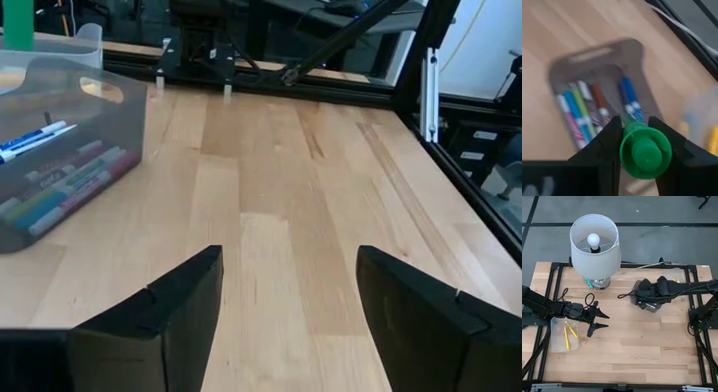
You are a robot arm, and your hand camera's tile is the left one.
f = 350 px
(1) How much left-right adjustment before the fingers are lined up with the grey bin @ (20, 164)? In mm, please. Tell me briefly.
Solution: Taken left-right from the claw, the grey bin @ (20, 164) is located 178mm left.
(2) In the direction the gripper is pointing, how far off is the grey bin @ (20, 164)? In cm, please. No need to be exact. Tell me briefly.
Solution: The approach-axis offset between the TCP and the grey bin @ (20, 164) is 14cm.
